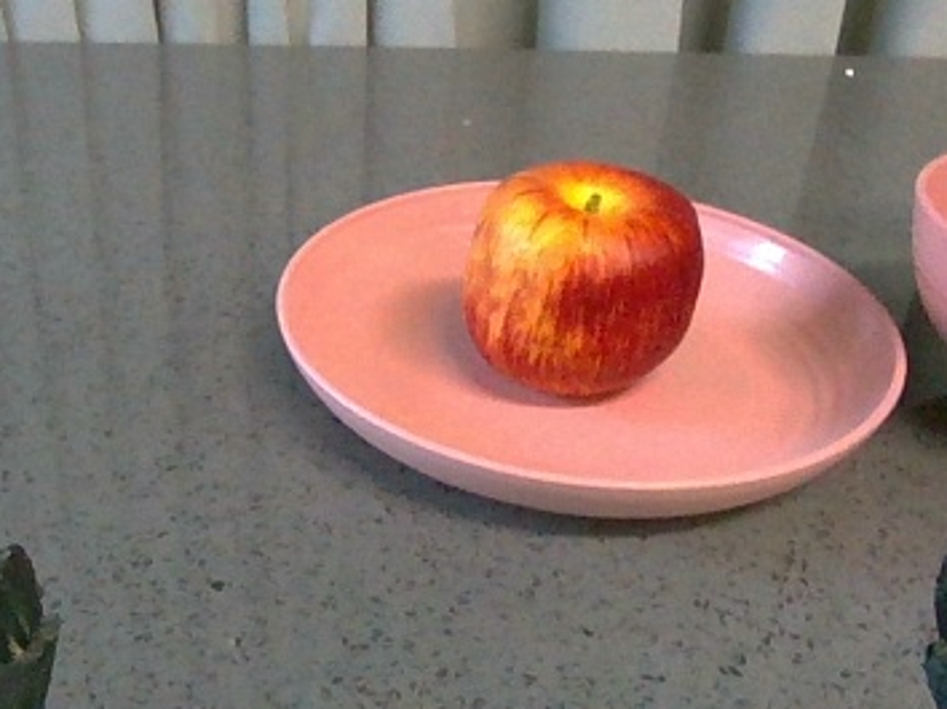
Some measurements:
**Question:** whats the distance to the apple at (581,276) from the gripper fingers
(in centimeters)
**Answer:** 20.1 centimeters

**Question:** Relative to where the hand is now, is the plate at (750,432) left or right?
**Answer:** Right

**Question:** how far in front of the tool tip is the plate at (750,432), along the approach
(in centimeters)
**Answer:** 18.4 centimeters

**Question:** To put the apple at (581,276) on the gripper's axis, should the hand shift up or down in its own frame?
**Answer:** Down

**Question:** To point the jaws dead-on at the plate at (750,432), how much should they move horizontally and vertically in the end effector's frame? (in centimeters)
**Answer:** Right 10.4 centimeters, then down 11.5 centimeters

